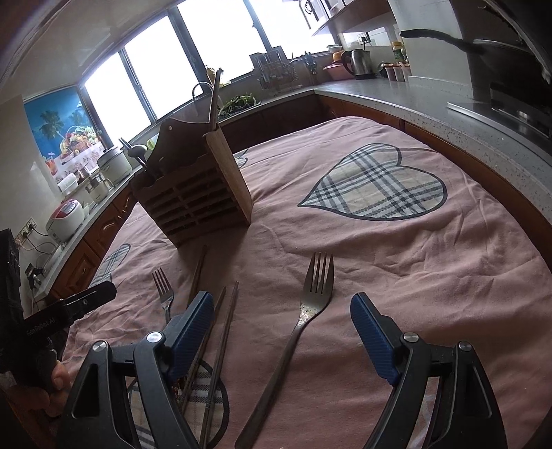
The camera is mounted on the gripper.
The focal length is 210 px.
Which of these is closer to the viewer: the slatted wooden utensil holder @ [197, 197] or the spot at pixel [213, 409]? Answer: The spot at pixel [213, 409]
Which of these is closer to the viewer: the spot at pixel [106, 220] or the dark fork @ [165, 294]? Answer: The dark fork @ [165, 294]
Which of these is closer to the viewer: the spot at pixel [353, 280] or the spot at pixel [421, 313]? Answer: The spot at pixel [421, 313]
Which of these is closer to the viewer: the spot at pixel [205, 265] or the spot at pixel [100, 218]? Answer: The spot at pixel [205, 265]
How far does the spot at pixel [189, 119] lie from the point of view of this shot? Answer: Approx. 61.7 in
